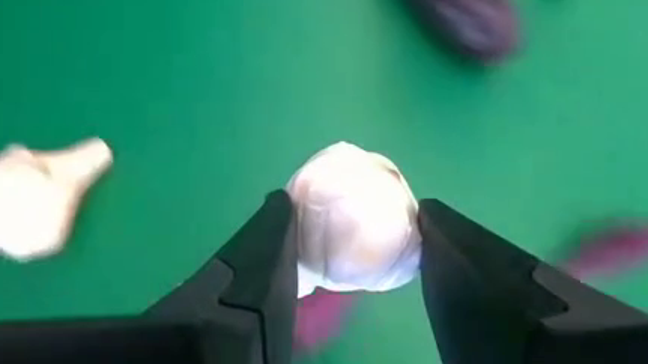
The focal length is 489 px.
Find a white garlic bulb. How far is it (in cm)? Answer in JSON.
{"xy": [352, 215], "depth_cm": 10.2}
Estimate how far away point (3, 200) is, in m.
0.203
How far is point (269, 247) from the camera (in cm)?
7.9
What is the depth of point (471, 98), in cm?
27.2
